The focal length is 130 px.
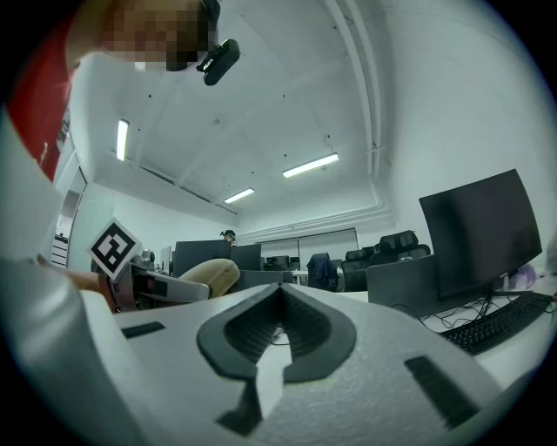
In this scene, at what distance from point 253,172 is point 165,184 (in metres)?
2.80

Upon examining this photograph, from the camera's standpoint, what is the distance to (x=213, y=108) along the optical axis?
1.70m

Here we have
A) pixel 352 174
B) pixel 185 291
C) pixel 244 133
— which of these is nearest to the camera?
pixel 185 291

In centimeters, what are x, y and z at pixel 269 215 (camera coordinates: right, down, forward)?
(-35.8, -16.0, 455.2)

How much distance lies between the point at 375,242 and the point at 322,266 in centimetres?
187.1

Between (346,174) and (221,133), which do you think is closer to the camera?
(221,133)

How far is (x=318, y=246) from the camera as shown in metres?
3.53

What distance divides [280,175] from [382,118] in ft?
8.63

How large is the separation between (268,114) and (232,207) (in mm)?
4052

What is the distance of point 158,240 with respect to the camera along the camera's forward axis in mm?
2790

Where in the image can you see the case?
(208,277)

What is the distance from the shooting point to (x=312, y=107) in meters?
1.75

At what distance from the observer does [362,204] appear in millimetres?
2951

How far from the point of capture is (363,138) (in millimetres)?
2149

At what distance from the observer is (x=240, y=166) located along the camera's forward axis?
10.375 ft

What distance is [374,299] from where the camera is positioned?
0.42m

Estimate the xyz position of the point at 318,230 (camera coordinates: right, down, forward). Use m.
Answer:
(1.069, 0.285, 3.564)

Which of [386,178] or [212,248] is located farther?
[386,178]
